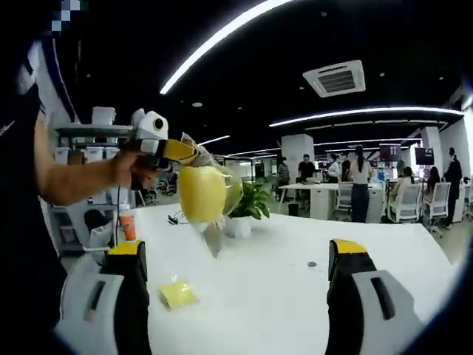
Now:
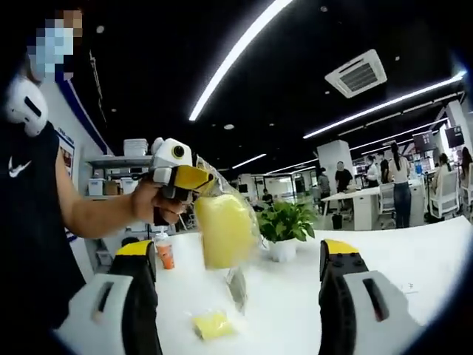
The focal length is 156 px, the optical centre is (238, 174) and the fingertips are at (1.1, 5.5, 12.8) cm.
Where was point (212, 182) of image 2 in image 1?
[196, 156]
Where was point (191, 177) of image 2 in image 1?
[177, 150]
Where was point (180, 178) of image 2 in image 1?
[168, 150]
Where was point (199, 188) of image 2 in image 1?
[183, 160]
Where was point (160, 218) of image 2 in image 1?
[138, 183]
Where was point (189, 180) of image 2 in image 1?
[176, 153]
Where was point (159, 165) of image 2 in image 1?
[144, 136]
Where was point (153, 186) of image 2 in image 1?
[135, 154]
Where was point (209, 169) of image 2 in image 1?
[194, 145]
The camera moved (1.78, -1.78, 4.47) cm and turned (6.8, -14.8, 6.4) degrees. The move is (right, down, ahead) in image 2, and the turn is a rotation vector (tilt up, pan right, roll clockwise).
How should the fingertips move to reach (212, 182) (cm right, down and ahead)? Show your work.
In image 1: (196, 156)
Lens distortion: too large to triangulate
Depth by eye ≈ 16.1 cm
Right of the camera = (x − centre x) × depth ÷ focal length = (212 − 238) × 16.1 ÷ 156 = -2.7 cm
Down from the camera = (y − centre y) × depth ÷ focal length = (182 − 174) × 16.1 ÷ 156 = 0.8 cm
From the fingertips = (right, down, depth) − fingertips = (-2.7, 0.8, 16.1) − (1.1, 5.5, 12.8) = (-3.8, -4.7, 3.3) cm
If I closed now, would that point be between the fingertips? no
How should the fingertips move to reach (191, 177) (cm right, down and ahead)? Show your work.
In image 1: (177, 150)
Lens distortion: too large to triangulate
Depth by eye ≈ 17.2 cm
Right of the camera ≈ -5.4 cm
Down from the camera ≈ 0.4 cm
From the fingertips = (right, down, depth) − fingertips = (-5.4, 0.4, 17.2) − (1.1, 5.5, 12.8) = (-6.5, -5.1, 4.4) cm
If I closed now, would that point be between the fingertips? no
